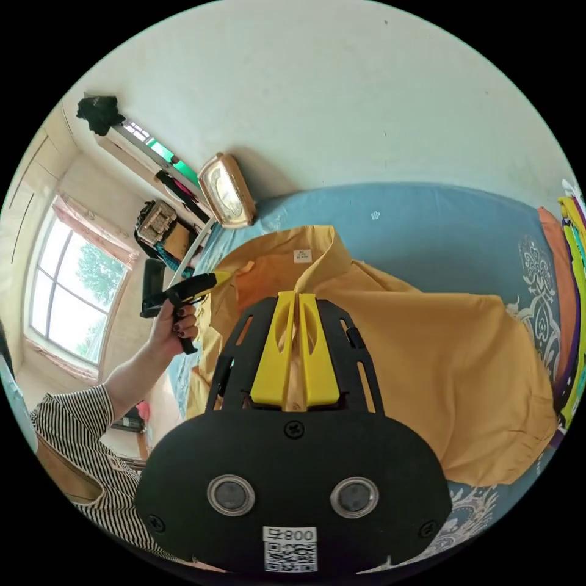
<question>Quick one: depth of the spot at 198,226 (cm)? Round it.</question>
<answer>193 centimetres</answer>
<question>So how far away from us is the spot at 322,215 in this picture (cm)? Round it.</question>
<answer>47 centimetres</answer>
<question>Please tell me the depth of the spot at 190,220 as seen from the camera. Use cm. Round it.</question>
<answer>181 centimetres</answer>
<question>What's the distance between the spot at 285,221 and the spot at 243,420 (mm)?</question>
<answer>611 millimetres</answer>
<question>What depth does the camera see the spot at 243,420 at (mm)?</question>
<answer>46 millimetres</answer>
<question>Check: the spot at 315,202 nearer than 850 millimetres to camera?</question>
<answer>Yes</answer>
